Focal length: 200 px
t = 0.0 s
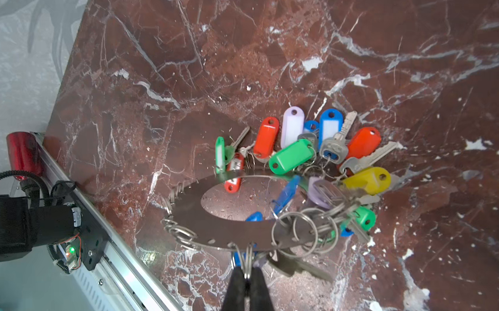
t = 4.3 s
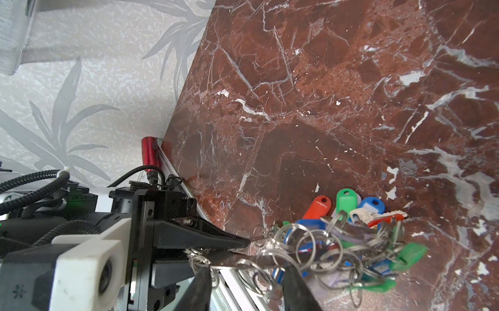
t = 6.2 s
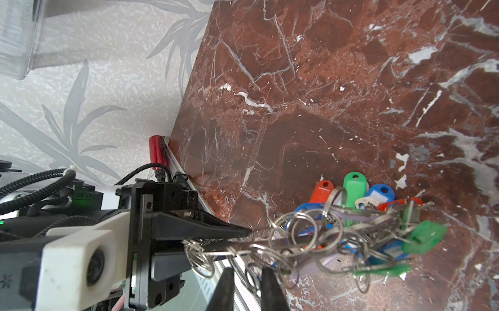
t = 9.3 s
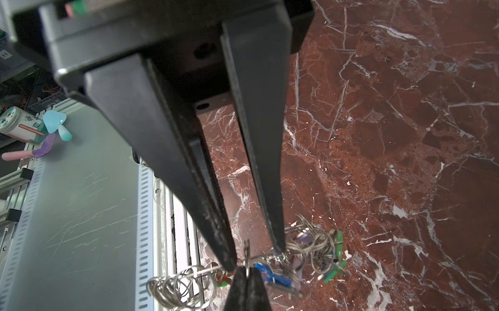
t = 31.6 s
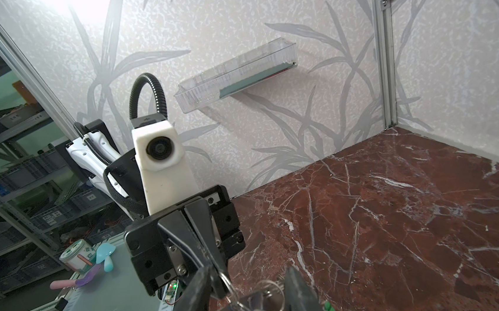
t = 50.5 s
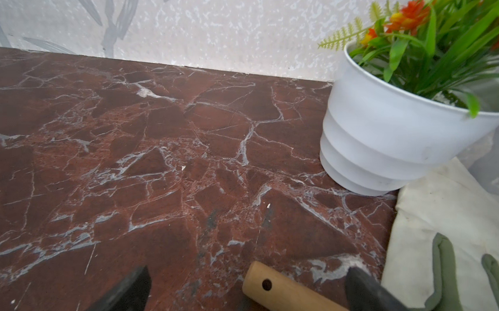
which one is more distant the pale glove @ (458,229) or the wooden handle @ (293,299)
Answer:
The pale glove
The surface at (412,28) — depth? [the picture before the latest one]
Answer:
57.3 cm
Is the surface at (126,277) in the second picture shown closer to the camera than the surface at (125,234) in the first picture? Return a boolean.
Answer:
True
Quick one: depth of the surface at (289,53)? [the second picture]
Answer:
35.7 cm
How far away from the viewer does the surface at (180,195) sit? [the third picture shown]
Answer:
21.1 cm
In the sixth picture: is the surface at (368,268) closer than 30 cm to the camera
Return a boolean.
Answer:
True
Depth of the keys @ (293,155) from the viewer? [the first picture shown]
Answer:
20.6 cm
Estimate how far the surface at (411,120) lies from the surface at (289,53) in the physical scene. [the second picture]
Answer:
21.6 cm
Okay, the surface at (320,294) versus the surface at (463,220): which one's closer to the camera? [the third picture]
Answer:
The surface at (463,220)
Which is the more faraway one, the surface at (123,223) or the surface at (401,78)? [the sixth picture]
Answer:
The surface at (123,223)
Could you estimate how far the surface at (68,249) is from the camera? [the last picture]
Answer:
15.4 cm
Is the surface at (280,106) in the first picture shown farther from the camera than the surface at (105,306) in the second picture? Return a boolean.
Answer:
True
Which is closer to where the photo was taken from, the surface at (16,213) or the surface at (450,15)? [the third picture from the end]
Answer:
The surface at (450,15)
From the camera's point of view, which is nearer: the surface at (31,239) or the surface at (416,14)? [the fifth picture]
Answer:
The surface at (416,14)
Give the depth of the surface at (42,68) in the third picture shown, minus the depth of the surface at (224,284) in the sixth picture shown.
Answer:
33.7 cm
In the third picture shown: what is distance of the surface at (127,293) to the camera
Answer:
15.5 cm
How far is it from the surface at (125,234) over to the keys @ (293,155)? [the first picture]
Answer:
30.6 cm
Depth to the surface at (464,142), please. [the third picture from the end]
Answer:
32.5 cm
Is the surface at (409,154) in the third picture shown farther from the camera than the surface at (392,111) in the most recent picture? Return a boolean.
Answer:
True
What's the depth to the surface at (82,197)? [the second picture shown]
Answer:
23.7 cm
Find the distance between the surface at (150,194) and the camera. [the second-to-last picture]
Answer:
17.6 cm
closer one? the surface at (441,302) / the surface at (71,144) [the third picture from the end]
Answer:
The surface at (441,302)
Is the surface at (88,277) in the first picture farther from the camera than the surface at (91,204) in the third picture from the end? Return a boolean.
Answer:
False
